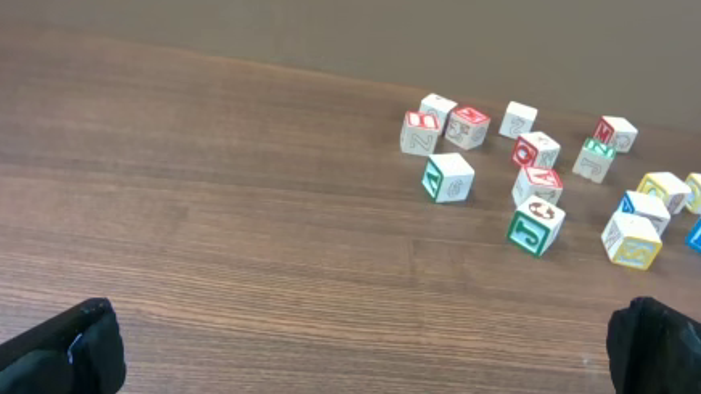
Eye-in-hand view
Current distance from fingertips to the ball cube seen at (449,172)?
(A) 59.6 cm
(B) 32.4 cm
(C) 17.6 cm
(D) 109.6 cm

(B) 32.4 cm

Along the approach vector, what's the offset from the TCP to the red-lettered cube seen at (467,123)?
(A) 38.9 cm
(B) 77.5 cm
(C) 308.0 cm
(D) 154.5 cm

(A) 38.9 cm

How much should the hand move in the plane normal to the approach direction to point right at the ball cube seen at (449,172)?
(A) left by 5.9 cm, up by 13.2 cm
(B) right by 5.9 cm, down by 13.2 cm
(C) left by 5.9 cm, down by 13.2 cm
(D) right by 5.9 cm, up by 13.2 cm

(B) right by 5.9 cm, down by 13.2 cm

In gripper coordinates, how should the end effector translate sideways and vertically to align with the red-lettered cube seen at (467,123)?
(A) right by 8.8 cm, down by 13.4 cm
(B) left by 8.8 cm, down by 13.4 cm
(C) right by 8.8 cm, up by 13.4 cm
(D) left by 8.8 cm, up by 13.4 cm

(A) right by 8.8 cm, down by 13.4 cm

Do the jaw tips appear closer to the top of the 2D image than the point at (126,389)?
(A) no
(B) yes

(B) yes

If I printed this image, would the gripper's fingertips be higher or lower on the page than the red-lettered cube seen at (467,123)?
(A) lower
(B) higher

(A) lower

